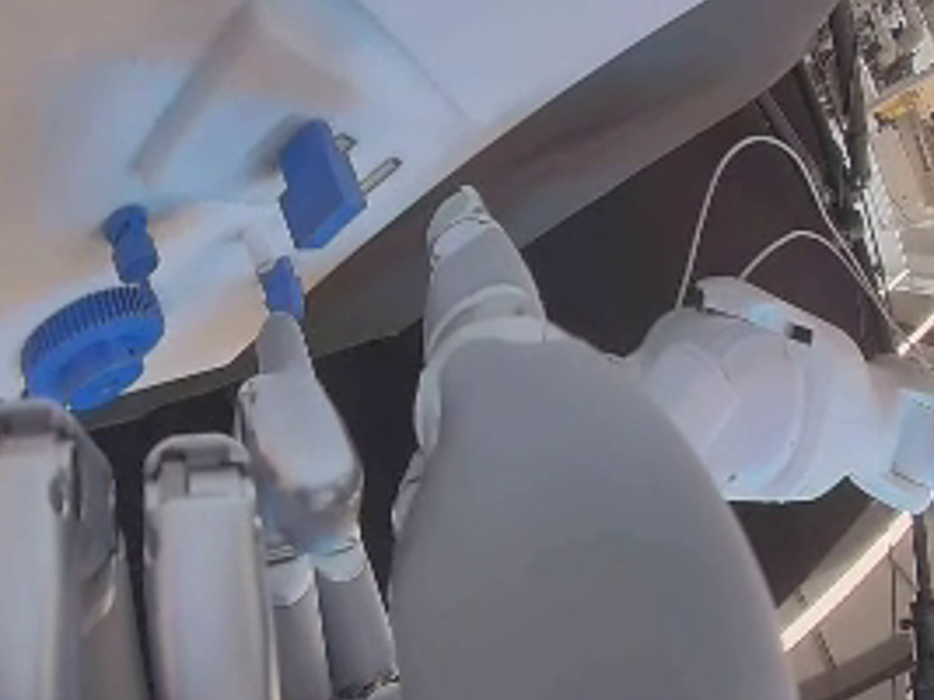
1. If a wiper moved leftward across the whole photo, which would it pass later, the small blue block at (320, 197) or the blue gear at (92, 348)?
the blue gear
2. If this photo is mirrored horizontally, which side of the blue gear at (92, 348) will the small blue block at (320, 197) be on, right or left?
left
